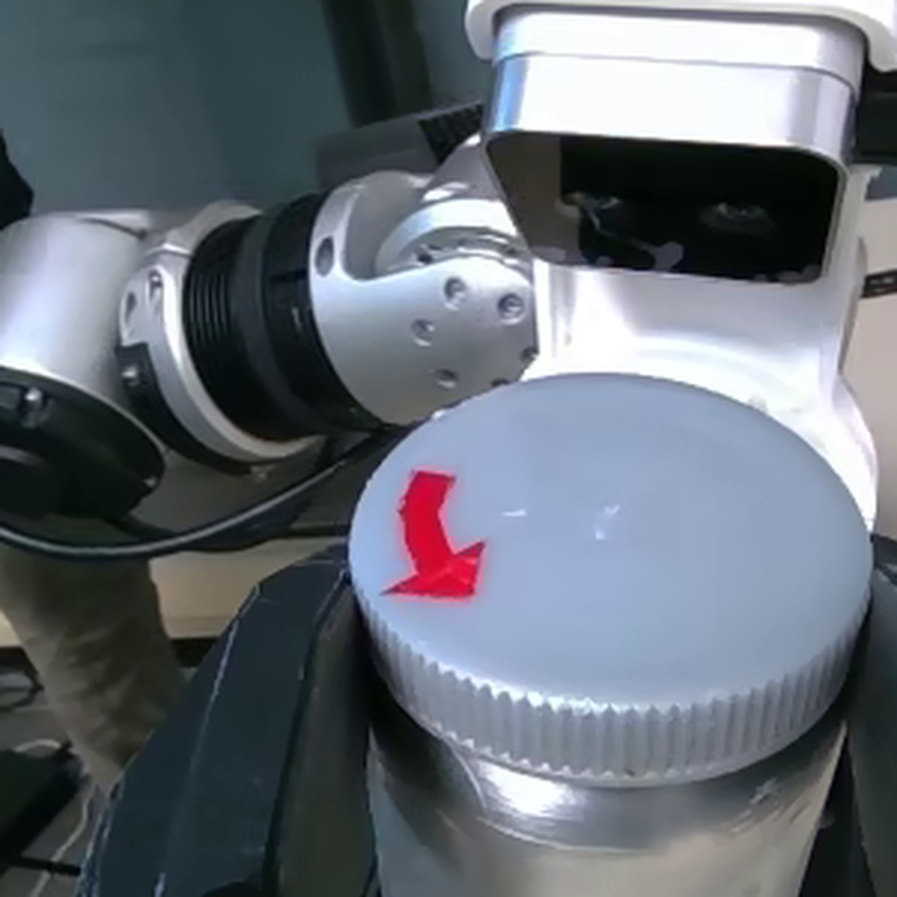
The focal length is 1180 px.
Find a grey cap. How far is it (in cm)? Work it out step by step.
Pixel: (615, 570)
Endpoints: (353, 579), (868, 579)
Size in the image = 868 − 353 = 515 px
True size ≈ 4.9 cm
Depth = focal length × true size / size in the image = 1180 × 4.9 / 515 = 11.2 cm
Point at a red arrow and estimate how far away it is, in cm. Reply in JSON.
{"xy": [442, 570], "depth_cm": 11.4}
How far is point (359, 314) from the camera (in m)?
0.277
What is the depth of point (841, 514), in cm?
11.9
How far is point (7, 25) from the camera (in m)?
1.322
